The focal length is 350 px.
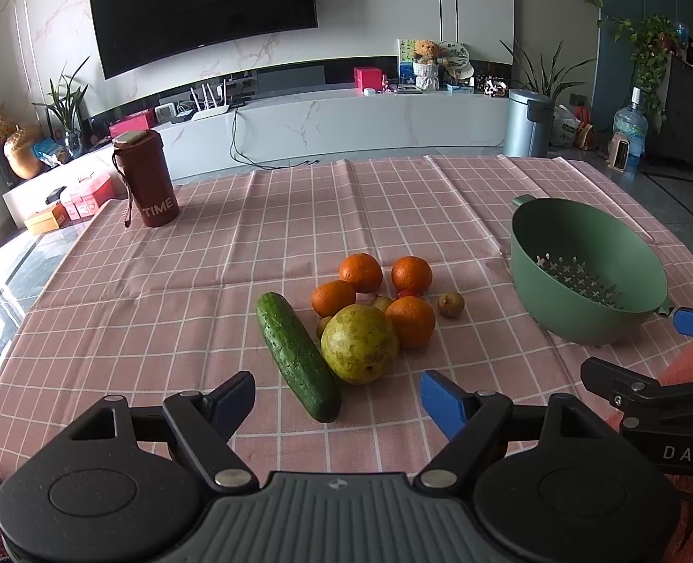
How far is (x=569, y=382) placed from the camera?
27.7 cm

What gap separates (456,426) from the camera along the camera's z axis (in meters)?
0.103

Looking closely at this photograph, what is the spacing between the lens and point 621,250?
0.339m

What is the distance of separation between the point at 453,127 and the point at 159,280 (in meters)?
1.810

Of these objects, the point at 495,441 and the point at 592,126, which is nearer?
the point at 495,441

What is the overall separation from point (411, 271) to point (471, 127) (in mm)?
1784

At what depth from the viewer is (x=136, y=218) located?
57.1 cm

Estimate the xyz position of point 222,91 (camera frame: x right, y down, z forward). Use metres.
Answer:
(-0.682, -1.063, 1.655)

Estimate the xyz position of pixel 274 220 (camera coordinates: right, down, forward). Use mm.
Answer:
(-108, -93, 517)

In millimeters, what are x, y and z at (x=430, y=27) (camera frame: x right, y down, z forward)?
(489, -1455, 1572)

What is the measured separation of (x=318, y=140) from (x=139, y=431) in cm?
183.5

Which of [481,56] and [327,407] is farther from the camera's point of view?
[481,56]

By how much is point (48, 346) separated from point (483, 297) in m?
0.559

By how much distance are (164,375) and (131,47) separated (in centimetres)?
195.2

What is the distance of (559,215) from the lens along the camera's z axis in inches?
14.87

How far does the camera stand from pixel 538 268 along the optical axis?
276 millimetres

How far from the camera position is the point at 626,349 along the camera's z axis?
0.293m

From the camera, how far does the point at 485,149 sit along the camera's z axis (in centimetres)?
180.7

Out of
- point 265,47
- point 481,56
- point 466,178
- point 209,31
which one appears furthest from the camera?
point 481,56

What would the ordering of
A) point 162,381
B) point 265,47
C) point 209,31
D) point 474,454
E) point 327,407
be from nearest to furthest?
point 474,454 < point 327,407 < point 162,381 < point 209,31 < point 265,47

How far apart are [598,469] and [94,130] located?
8.355 ft

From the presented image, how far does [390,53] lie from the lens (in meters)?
1.676

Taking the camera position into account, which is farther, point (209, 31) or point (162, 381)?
point (209, 31)
